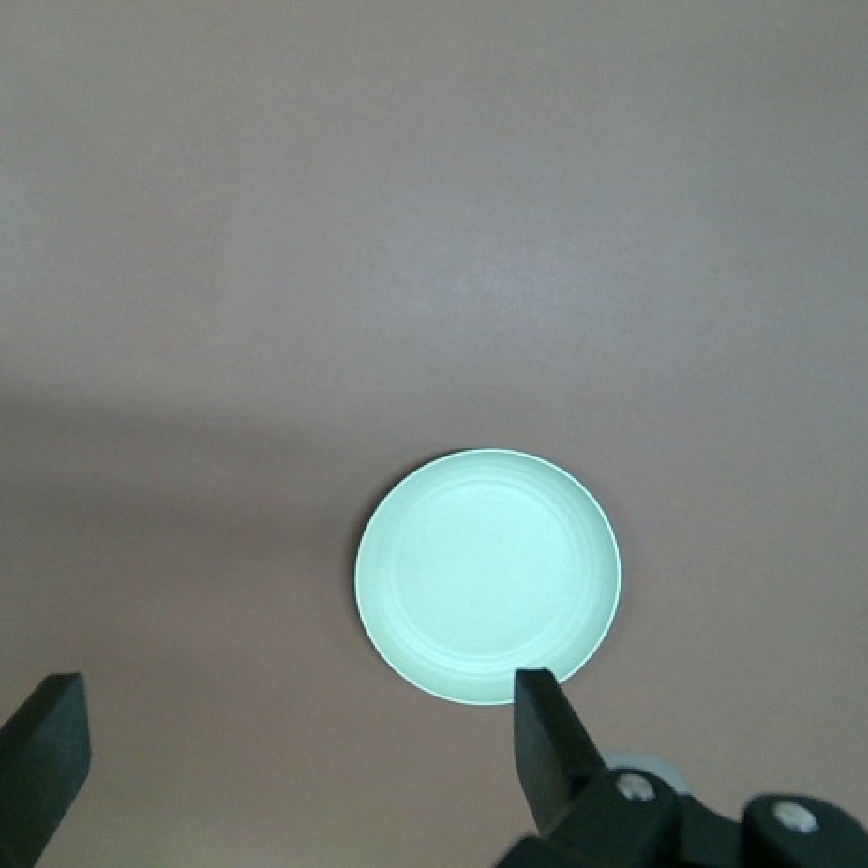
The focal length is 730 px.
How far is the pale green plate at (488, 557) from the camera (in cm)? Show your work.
Real size ≈ 22.5 cm
Edge pixels: (364, 625), (608, 524)
Size in the image = √((608 - 364)² + (625 - 524)²) = 264 px
Depth = focal length · real size / size in the image = 730 · 22.5 / 264 = 62.2 cm
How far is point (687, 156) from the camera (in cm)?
59.6
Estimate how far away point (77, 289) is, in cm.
62.1
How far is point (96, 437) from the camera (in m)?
0.634
